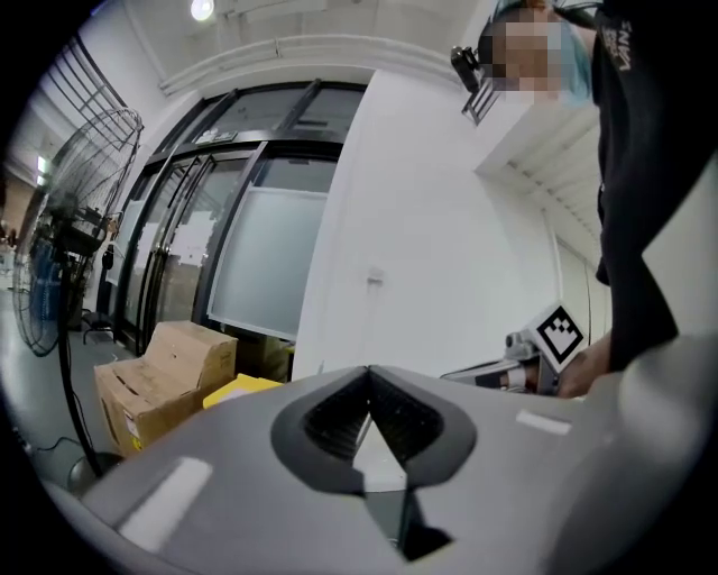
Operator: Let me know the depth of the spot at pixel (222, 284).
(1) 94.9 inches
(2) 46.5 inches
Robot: 2
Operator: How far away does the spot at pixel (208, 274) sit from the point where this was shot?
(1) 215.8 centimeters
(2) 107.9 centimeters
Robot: 2
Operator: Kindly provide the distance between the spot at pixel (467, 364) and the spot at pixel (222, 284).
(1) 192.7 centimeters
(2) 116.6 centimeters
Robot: 1
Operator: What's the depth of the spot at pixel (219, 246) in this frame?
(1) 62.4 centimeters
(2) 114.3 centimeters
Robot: 2
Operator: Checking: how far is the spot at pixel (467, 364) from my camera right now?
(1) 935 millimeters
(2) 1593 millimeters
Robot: 1
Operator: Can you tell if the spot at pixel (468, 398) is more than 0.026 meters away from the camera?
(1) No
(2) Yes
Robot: 2
